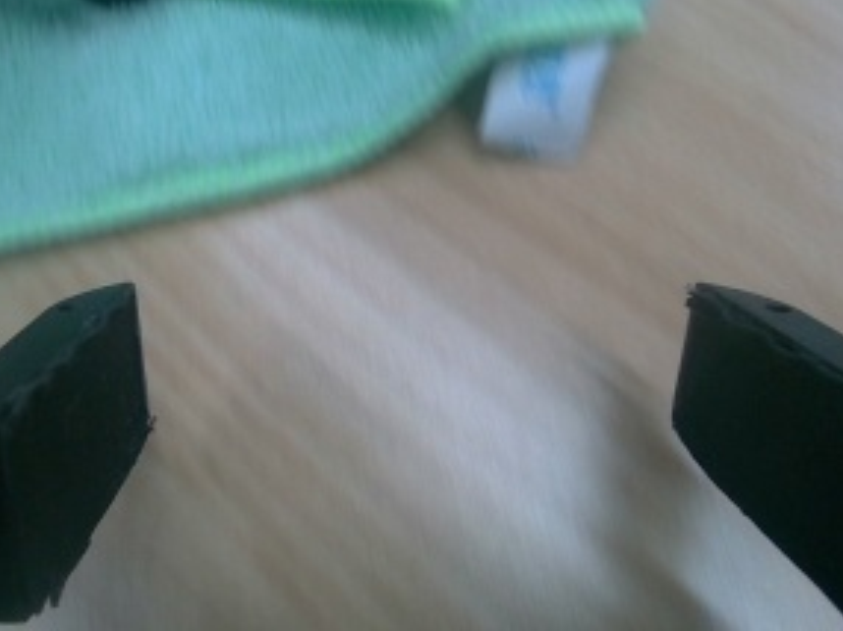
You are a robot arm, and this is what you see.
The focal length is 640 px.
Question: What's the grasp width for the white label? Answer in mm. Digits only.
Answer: 22

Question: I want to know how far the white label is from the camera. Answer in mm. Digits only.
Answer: 133

